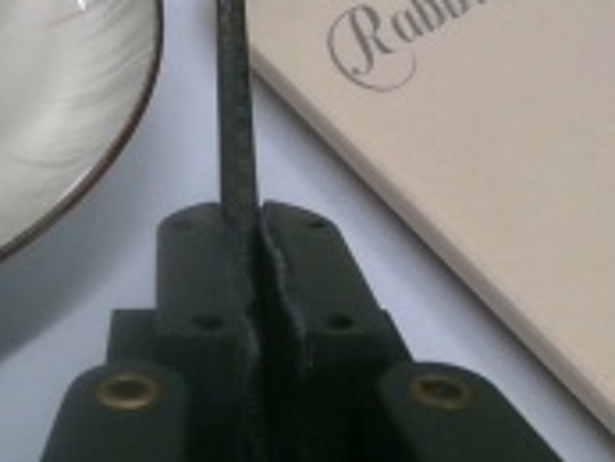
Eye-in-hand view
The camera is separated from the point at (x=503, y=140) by 25 cm.
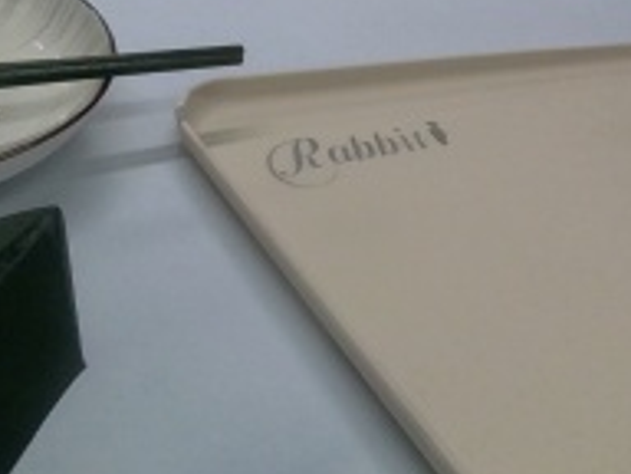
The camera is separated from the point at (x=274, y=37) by 38 cm.
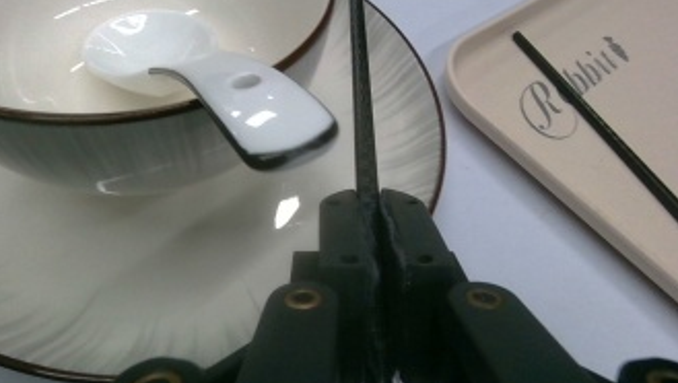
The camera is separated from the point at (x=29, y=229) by 14 cm.
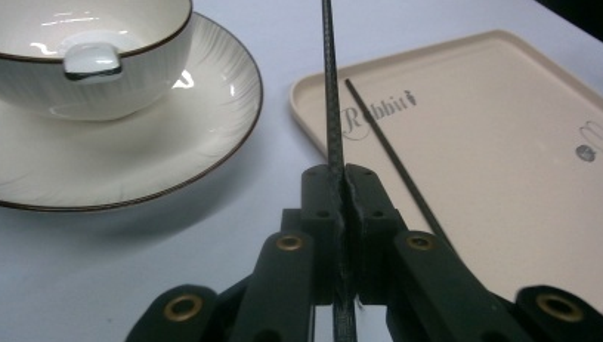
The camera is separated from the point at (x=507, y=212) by 24 cm.
